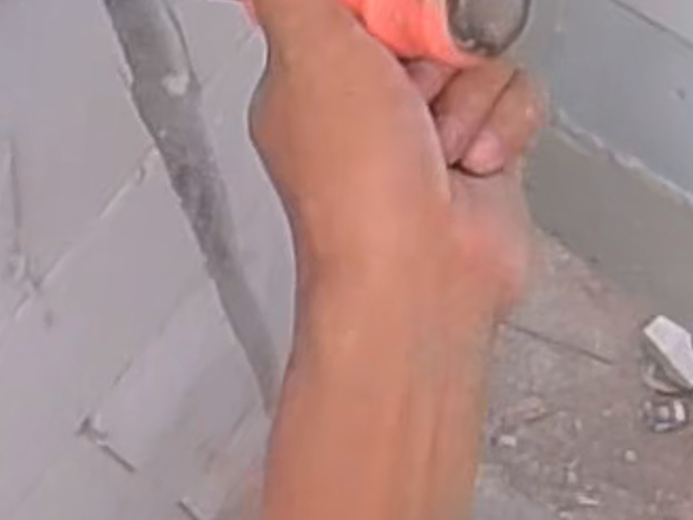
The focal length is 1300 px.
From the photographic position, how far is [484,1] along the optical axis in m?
0.331

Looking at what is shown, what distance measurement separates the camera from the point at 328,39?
0.349 m

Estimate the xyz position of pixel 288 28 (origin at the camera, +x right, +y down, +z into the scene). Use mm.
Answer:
(-16, -63, 352)

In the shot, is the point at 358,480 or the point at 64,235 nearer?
the point at 358,480

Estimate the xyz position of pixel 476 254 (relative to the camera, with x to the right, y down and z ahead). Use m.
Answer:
(0.035, -0.001, 0.355)

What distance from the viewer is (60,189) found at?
55.4cm

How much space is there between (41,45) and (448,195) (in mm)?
185

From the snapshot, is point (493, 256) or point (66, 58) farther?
point (66, 58)

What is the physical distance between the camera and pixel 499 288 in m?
0.360

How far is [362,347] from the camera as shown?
34.0 cm

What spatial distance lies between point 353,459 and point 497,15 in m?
0.120

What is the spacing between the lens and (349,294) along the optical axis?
0.341m

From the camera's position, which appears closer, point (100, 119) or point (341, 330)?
point (341, 330)

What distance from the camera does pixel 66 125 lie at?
1.709 ft

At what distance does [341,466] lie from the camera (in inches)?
13.36

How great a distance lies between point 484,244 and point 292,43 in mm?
76

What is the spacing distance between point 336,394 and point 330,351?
0.036 feet

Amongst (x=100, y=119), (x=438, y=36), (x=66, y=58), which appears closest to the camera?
(x=438, y=36)

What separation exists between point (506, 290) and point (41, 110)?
220 millimetres

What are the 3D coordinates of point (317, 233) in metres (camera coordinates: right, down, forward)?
(-0.007, -0.007, 0.343)

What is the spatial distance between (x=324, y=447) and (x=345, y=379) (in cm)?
1.8

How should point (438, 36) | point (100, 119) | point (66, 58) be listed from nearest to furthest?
point (438, 36) → point (66, 58) → point (100, 119)

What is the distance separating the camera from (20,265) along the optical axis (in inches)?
22.08
